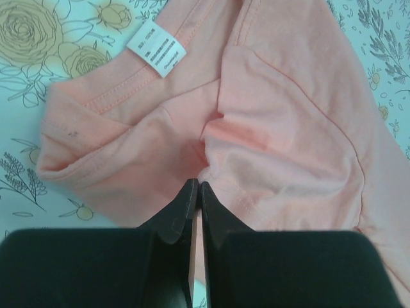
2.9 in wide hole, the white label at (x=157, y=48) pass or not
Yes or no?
yes
